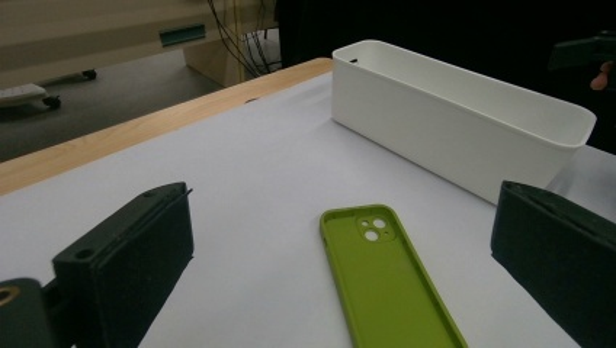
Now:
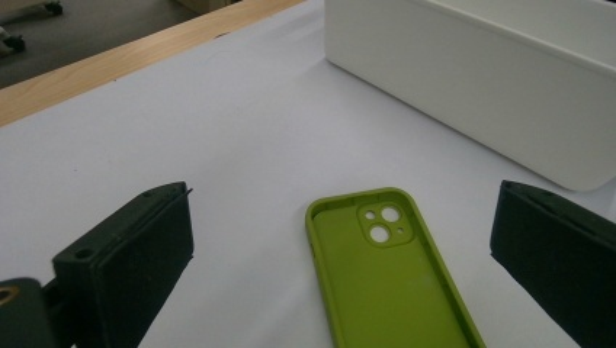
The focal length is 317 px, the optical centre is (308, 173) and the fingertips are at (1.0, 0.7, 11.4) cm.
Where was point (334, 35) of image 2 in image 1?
[338, 102]
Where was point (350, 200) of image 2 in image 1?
[351, 212]
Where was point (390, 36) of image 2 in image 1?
[378, 104]
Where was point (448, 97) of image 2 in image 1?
[420, 146]
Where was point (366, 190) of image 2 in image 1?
[362, 205]
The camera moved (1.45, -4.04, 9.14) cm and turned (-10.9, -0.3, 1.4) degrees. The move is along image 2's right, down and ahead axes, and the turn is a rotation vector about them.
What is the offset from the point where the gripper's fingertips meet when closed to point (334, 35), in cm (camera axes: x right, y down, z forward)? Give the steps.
Match in image 1: (338, 102)
Lens distortion: small
Without the rotation = (338, 102) rotated by (10.9, 0.3, -1.4) degrees = (339, 34)
Shift in x = 339 - 334 = 5 px, too small to triangulate
Depth by eye ≈ 29.9 cm
Right of the camera ≈ 2.5 cm
Down from the camera ≈ -13.2 cm
From the fingertips = (right, down, depth) - fingertips = (2.5, -13.2, 29.9) - (1.0, 0.7, 11.4) = (1.5, -13.9, 18.5) cm
Between the fingers? no
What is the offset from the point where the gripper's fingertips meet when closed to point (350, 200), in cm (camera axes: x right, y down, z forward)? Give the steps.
Match in image 1: (351, 212)
Lens distortion: small
Without the rotation = (351, 212) rotated by (10.9, 0.3, -1.4) degrees = (353, 150)
Shift in y = 150 - 200 = -50 px
Pixels from centre = 150 - 173 = -23 px
Depth = (focal length × move down - pixels from centre × move ahead) / shift = (317 × (-4.04) - (-23) × 9.14) / (-50) = (-1280.68 - (-210.22)) / (-50) = -1070.46 / (-50) = 21.4 cm
Right of the camera = (x - centre x) × depth / focal length = (350 - 308) × 21.4 / 317 = 2.8 cm
Down from the camera = (y - centre y) × depth / focal length = (200 - 173) × 21.4 / 317 = 1.8 cm
From the fingertips = (right, down, depth) - fingertips = (2.8, 1.8, 21.4) - (1.0, 0.7, 11.4) = (1.8, 1.1, 10.0) cm
Between the fingers? no
